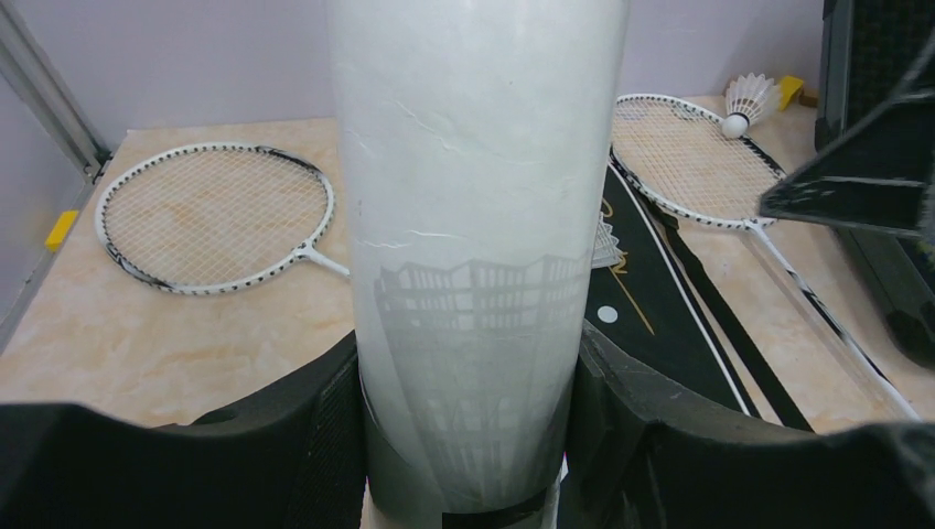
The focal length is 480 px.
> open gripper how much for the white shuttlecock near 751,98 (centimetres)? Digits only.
6.5
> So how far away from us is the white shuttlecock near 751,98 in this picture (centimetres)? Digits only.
56.0
